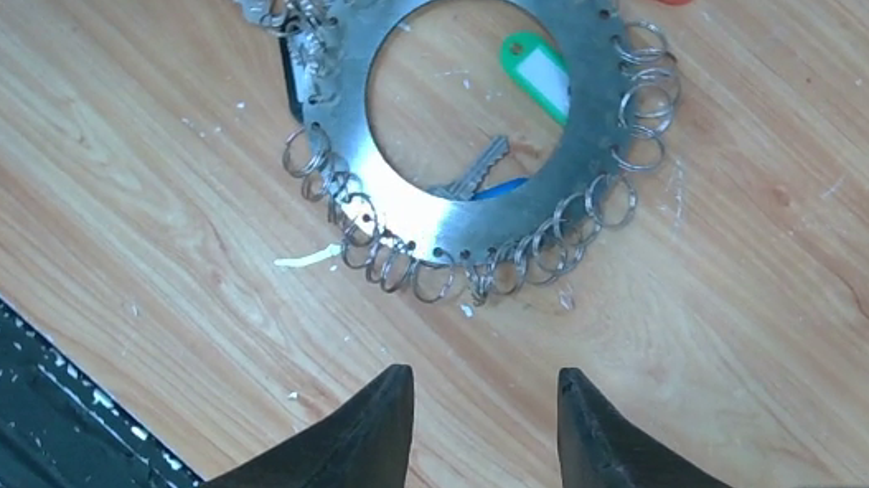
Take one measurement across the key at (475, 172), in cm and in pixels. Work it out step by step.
Actual size ≈ 3.4 cm
Edges: (444, 197), (508, 148)
Size in the image = √((508 - 444)² + (197 - 148)²) = 81 px
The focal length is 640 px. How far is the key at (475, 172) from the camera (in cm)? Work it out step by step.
Depth = focal length · actual size / size in the image = 640 · 3.4 / 81 = 26.9 cm
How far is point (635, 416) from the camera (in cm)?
27.6
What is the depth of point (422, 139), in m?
0.276
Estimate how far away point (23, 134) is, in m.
0.286
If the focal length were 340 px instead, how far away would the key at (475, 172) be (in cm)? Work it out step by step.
Depth = focal length · actual size / size in the image = 340 · 3.4 / 81 = 14.3 cm
